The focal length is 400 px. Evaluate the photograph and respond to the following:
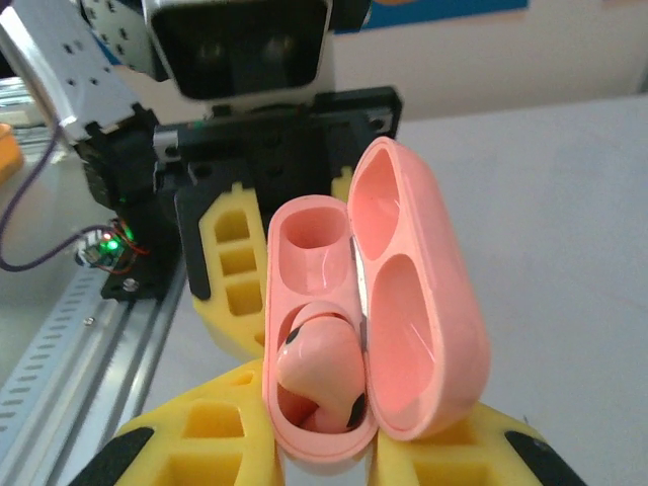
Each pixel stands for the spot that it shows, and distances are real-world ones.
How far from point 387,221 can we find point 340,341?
30mm

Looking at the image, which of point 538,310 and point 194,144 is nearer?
point 194,144

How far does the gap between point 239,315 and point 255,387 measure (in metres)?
0.045

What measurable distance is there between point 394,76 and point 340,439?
2.244 feet

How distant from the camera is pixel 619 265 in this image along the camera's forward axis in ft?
1.188

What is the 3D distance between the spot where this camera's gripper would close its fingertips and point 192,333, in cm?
29.6

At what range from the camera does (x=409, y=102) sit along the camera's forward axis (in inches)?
27.29

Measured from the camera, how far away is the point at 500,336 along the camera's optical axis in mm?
320

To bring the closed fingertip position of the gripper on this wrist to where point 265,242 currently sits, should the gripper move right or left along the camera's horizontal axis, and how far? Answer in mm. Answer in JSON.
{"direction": "left", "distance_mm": 19}

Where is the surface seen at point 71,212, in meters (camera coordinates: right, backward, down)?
(-0.347, -0.547, -0.043)

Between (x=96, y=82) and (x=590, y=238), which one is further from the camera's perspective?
(x=590, y=238)

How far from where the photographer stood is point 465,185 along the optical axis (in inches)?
19.16

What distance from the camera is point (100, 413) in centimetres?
31.1

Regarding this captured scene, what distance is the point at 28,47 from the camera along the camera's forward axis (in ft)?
1.062

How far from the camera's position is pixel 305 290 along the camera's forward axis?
85mm

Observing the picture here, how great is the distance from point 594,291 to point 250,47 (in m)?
0.363

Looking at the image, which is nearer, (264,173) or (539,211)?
(264,173)

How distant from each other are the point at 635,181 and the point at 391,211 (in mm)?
508

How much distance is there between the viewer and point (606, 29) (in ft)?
2.048

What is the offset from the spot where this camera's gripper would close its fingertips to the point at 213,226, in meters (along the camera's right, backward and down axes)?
(-0.036, -0.032, -0.039)

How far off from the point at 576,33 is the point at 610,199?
13.99 inches

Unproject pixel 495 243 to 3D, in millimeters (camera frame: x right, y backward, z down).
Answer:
(177, -404, 0)

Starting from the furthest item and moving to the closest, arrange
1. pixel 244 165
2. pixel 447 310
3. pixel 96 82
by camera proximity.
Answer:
pixel 96 82 > pixel 244 165 > pixel 447 310

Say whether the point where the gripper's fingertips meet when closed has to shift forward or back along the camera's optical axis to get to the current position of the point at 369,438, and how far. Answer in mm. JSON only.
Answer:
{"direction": "back", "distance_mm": 32}

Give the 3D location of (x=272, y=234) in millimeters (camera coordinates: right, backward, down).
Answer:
(-12, -94, -2)

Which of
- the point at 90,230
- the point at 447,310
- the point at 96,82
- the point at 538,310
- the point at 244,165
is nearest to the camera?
the point at 447,310

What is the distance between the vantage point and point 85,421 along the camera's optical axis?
12.10 inches
